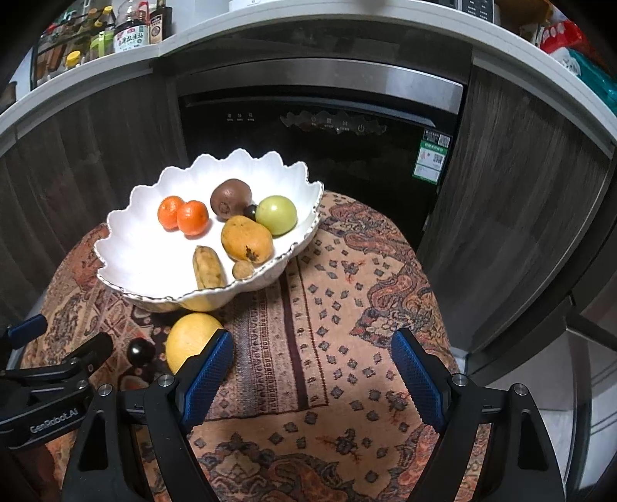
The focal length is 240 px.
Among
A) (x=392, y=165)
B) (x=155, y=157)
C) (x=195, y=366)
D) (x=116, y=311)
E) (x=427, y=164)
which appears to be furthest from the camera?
(x=155, y=157)

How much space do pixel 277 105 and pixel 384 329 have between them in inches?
15.63

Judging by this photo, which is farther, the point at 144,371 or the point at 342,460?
the point at 144,371

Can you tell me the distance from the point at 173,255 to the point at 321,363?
223 mm

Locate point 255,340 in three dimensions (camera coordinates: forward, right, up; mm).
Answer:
(207, -51, -68)

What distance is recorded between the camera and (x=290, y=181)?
1.019 feet

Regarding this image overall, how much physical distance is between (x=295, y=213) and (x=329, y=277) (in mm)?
84

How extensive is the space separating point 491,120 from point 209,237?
438mm

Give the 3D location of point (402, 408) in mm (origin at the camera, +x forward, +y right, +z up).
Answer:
(161, 75, -118)

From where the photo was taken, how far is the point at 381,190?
39.5cm

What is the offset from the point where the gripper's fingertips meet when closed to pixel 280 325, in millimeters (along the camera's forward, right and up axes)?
(89, -30, -19)

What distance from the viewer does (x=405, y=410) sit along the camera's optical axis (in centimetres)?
15.9

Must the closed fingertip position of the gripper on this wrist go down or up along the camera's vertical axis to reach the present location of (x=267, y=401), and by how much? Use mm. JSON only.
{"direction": "down", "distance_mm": 73}

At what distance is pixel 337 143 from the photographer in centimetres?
36.8

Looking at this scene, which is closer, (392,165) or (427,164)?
(427,164)

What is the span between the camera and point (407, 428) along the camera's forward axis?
14.7 centimetres

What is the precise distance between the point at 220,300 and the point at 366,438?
15.9 centimetres

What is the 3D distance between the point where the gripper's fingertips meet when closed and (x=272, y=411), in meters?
0.092

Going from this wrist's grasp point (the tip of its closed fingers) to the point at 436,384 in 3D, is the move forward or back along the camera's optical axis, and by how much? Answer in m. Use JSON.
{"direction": "back", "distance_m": 0.060}

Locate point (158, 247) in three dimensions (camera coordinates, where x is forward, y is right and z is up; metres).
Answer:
(0.276, -0.209, 0.025)

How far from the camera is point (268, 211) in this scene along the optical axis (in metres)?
0.261

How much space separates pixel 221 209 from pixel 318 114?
0.229 m

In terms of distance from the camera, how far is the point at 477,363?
55.5cm

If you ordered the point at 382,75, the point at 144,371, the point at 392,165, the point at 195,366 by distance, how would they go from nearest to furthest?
the point at 195,366, the point at 144,371, the point at 382,75, the point at 392,165

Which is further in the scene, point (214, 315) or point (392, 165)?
point (392, 165)

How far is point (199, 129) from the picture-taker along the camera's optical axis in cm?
45.2

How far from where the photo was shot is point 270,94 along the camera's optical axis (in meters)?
0.347
